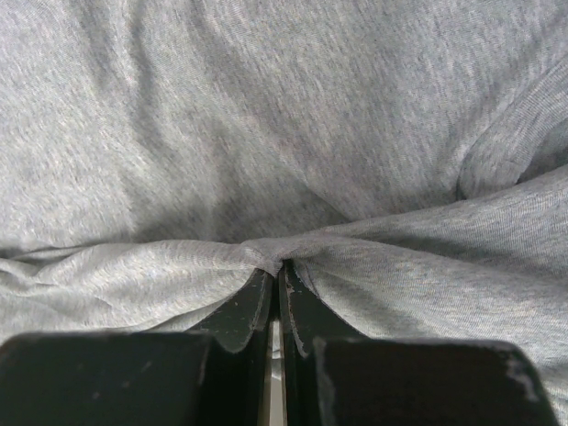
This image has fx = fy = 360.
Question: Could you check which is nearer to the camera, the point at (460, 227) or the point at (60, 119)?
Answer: point at (460, 227)

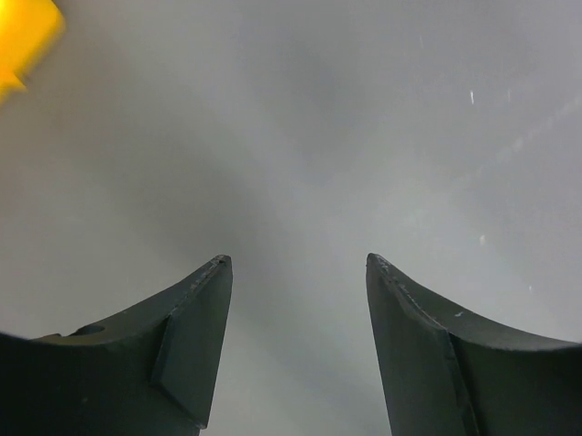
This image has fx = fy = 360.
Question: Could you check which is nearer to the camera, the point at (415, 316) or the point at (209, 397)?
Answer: point at (415, 316)

